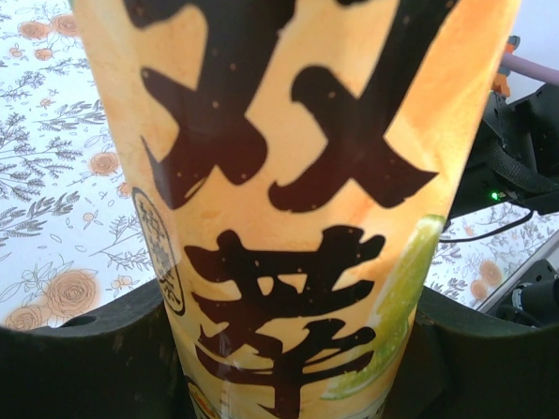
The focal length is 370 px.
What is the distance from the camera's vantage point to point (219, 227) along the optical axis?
63 millimetres

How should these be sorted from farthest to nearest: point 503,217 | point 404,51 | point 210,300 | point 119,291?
point 503,217
point 119,291
point 210,300
point 404,51

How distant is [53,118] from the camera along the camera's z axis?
1.330 feet

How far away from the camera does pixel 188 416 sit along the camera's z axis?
0.101 meters

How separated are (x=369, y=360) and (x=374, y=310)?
0.016 metres

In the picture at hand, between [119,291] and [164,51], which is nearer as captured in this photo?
[164,51]

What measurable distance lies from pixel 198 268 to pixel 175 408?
47 millimetres

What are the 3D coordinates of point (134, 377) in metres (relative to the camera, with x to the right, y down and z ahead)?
(-0.029, 0.034, 0.074)

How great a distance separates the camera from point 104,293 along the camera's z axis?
0.352 meters

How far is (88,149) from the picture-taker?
1.326ft

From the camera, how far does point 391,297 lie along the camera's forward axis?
76 mm

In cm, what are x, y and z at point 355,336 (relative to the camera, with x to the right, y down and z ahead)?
(1.6, 2.7, 7.8)

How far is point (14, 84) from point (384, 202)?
0.484m

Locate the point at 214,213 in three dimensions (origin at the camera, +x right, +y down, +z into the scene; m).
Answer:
(-0.011, 0.001, 0.062)

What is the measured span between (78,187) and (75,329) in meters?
0.359

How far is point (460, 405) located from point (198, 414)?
0.069 metres

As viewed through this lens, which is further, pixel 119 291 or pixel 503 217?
pixel 503 217

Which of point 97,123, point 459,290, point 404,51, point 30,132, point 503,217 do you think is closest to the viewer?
point 404,51

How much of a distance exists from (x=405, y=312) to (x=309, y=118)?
52mm

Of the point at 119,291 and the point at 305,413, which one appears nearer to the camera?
the point at 305,413

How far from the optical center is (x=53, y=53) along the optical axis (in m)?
0.438

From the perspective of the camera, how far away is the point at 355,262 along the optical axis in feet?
0.220

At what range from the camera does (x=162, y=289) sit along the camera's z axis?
86 mm
